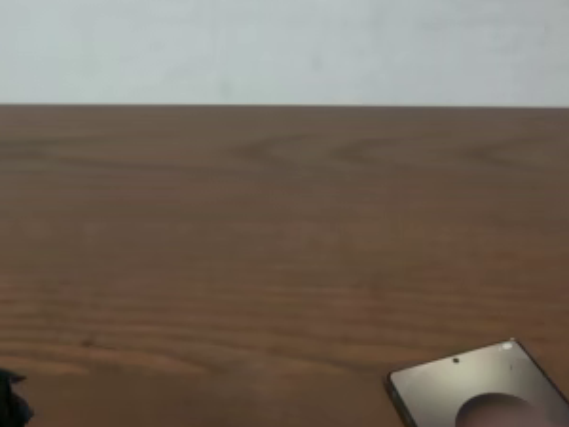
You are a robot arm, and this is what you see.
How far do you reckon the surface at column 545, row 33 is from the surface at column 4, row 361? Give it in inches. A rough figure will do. 21
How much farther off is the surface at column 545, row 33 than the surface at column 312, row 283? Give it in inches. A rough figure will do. 8
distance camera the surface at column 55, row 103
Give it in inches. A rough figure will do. 24
